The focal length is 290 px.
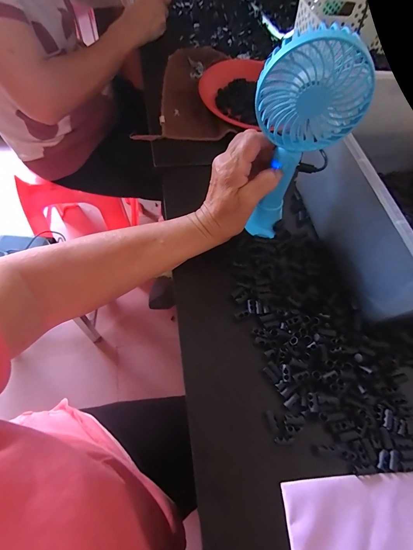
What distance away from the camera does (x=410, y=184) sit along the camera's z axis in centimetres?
45.9

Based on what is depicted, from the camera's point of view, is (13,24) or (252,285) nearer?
(252,285)

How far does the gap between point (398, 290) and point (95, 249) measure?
1.000 ft

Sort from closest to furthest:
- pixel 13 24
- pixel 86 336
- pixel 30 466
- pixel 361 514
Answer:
pixel 30 466 < pixel 361 514 < pixel 13 24 < pixel 86 336

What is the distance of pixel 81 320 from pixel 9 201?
1256 millimetres

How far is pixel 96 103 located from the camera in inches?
27.76

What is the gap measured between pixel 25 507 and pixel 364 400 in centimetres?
30.6

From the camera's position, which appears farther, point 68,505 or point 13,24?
point 13,24

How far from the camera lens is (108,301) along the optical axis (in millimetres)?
343

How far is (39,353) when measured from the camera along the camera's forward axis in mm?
1010

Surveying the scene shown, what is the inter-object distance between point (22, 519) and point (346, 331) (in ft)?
1.04

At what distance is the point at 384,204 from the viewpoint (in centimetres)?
25.4

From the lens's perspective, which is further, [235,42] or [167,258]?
[235,42]

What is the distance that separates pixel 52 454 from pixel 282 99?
1.181 ft

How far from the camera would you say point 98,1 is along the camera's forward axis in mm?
718

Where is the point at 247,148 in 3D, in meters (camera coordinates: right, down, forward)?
(0.043, -0.135, 0.309)

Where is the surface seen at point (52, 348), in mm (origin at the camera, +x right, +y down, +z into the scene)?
(-543, 259, 1021)

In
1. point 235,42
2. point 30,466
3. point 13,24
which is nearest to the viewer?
point 30,466

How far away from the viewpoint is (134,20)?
0.56 meters

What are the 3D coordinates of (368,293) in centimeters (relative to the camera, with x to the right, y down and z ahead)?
(17.3, 2.0, 30.8)

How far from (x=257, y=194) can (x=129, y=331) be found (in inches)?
35.62

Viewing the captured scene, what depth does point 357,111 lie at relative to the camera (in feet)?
0.89

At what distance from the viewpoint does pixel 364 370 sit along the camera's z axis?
0.993 feet
